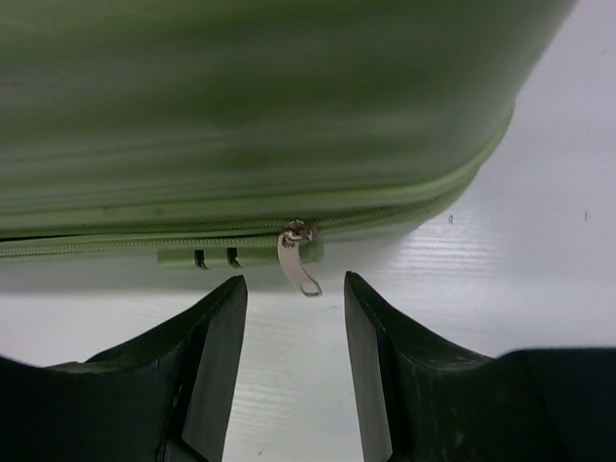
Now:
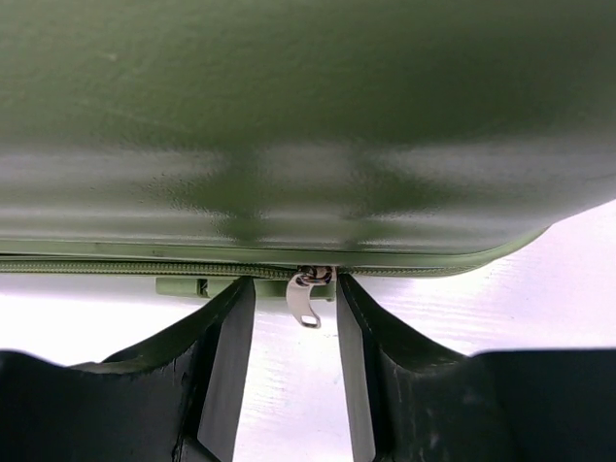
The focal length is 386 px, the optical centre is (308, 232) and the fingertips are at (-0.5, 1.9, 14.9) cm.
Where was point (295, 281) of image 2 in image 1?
[282, 242]
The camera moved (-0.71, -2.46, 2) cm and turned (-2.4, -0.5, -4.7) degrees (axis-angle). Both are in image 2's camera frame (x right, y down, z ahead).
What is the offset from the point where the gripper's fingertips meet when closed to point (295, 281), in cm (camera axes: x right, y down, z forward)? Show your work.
In image 1: (282, 242)
Lens distortion: small
Without the rotation = (282, 242) rotated by (2.4, 0.5, 4.7) degrees = (285, 224)
Disparity in y = 224 - 281 = -57 px
Pixels from centre = 224 - 232 = -8 px
Depth = (focal length * move down - pixels from centre * move ahead) / disparity = (386 * (-2.46) - (-8) * 2) / (-57) = (-949.56 - (-16)) / (-57) = -933.56 / (-57) = 16.4 cm
Right of the camera = (x - centre x) * depth / focal length = (295 - 308) * 16.4 / 386 = -0.6 cm
Down from the camera = (y - centre y) * depth / focal length = (281 - 232) * 16.4 / 386 = 2.1 cm
From the fingertips = (right, down, depth) - fingertips = (-0.6, 2.1, 16.4) - (-0.5, 1.9, 14.9) = (-0.1, 0.2, 1.5) cm
Is that point where the fingertips would close? maybe
